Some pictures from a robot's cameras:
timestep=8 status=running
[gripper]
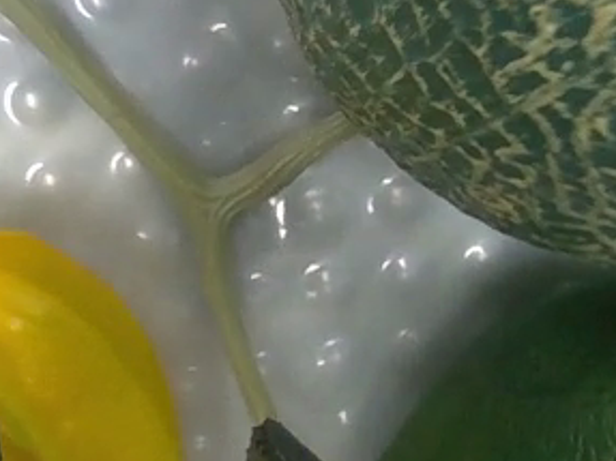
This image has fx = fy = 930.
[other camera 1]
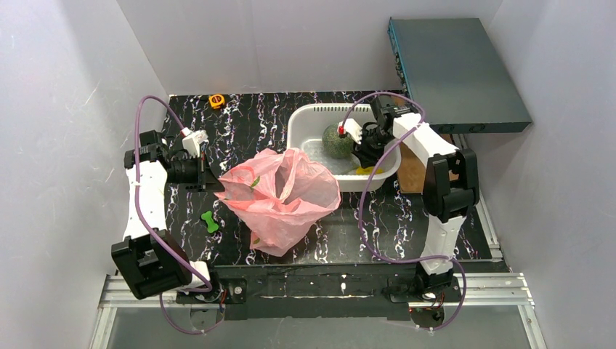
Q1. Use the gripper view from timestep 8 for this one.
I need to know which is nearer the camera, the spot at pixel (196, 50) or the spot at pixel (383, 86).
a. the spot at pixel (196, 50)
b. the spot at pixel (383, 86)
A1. b.

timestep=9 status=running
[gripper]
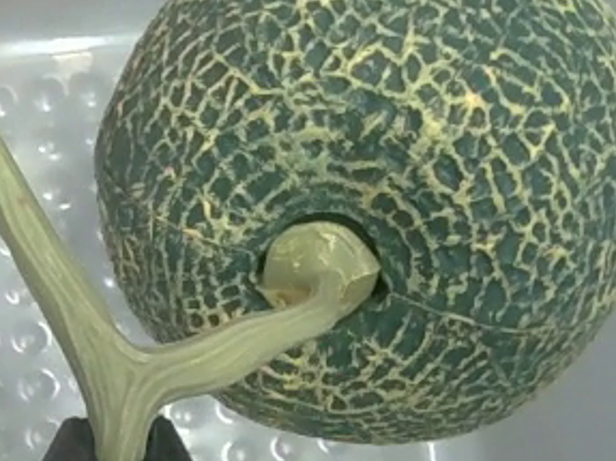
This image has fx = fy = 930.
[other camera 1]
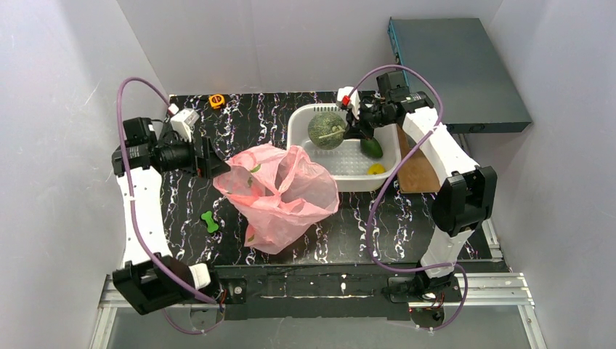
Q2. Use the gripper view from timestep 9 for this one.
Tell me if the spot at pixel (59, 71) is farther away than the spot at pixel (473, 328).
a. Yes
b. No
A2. a.

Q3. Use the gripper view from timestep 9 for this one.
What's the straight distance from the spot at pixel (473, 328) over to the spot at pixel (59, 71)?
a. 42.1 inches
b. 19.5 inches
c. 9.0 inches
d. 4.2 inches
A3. c.

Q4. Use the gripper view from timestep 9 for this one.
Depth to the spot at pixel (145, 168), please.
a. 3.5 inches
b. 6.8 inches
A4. b.

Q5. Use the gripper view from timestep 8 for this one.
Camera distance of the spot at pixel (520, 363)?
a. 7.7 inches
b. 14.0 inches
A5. a.

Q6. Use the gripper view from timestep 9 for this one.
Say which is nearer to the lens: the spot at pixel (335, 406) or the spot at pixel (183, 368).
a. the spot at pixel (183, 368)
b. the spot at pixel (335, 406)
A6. a.

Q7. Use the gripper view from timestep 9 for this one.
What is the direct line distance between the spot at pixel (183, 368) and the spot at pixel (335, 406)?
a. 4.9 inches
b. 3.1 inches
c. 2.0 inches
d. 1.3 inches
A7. c.

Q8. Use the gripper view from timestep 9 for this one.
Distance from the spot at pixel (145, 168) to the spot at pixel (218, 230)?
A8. 0.8 inches

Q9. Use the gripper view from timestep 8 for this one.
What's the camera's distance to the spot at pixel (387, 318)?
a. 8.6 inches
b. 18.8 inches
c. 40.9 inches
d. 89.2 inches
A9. a.

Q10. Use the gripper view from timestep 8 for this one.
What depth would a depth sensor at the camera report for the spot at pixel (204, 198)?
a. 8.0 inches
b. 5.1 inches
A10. a.

